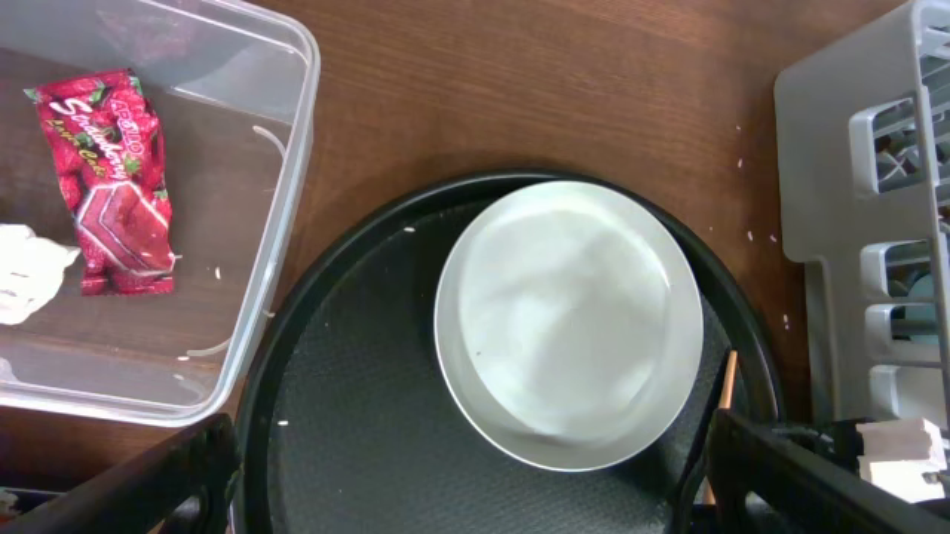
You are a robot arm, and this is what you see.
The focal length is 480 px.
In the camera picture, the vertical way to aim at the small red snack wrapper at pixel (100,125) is up.
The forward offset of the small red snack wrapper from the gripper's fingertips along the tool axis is 21 cm.
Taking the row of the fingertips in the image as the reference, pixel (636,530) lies below it.
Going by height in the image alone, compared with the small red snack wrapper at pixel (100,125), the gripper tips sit lower.
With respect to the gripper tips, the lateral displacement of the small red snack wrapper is 22 cm left.
